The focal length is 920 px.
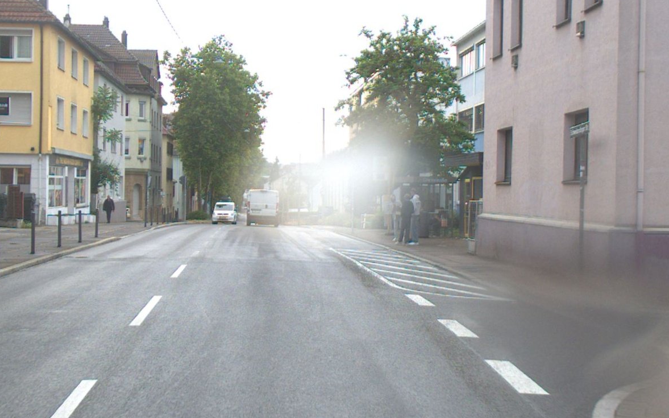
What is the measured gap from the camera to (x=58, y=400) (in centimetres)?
648

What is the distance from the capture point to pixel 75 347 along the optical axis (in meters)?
8.86

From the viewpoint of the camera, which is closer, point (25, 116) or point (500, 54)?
point (500, 54)

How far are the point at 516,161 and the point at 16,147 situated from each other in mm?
27145

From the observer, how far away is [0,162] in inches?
1649

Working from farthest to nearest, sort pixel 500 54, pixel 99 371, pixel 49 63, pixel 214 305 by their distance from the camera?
pixel 49 63 > pixel 500 54 > pixel 214 305 > pixel 99 371

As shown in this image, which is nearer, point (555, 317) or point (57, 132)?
point (555, 317)

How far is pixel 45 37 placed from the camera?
41.8 metres

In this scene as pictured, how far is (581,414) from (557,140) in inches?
530

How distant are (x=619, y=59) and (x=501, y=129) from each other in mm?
7594

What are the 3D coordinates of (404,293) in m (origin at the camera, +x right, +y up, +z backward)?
(1.18, -1.35, -15.61)

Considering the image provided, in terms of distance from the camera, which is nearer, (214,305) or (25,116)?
(214,305)

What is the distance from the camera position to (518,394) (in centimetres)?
763

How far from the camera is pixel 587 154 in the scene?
57.5 feet

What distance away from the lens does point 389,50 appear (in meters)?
44.2

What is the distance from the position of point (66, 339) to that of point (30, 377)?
1.90 m

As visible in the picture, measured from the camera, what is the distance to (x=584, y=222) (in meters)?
17.6

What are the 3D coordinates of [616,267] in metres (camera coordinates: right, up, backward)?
(4.99, -0.99, -16.62)

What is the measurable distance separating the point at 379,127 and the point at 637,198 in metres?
30.1

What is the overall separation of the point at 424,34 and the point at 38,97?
18.7 meters

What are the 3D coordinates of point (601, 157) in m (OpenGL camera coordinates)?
(4.97, 0.91, -17.48)

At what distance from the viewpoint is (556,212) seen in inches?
782

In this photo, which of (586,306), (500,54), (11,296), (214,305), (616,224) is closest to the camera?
(214,305)
